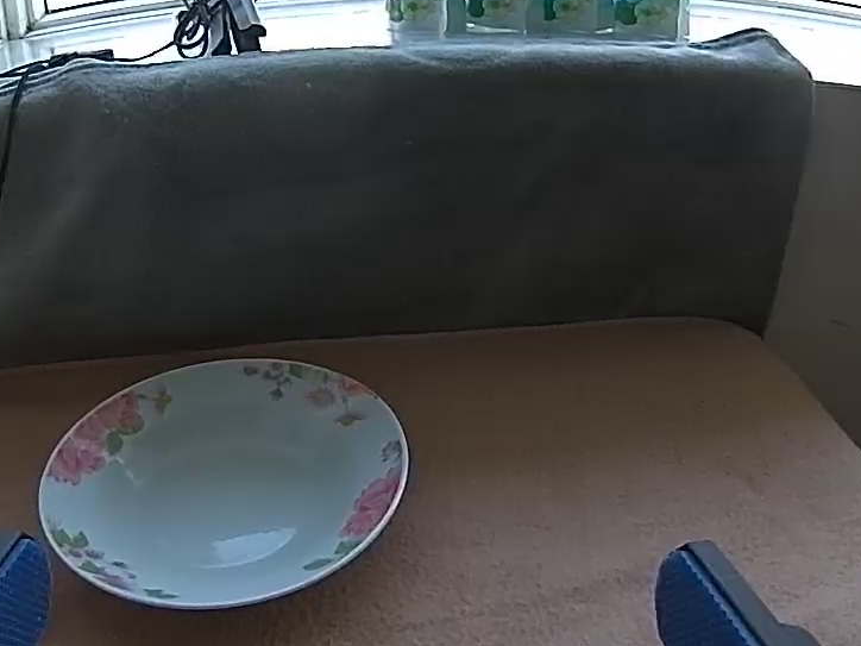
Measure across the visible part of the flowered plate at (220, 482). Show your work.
Actual size ≈ 17.8 cm
Opposite edges: (40, 517), (407, 450)
Size in the image = √((407 − 40)² + (517 − 450)²) = 373 px
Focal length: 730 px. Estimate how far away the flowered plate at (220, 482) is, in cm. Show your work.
Distance = focal length × actual size ÷ size in the image = 730 × 17.8 ÷ 373 = 34.8 cm
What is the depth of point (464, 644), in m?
0.28
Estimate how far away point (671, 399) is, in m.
0.40
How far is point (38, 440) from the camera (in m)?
0.41
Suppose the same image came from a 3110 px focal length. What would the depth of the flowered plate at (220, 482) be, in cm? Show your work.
Distance = focal length × actual size ÷ size in the image = 3110 × 17.8 ÷ 373 = 148.4 cm
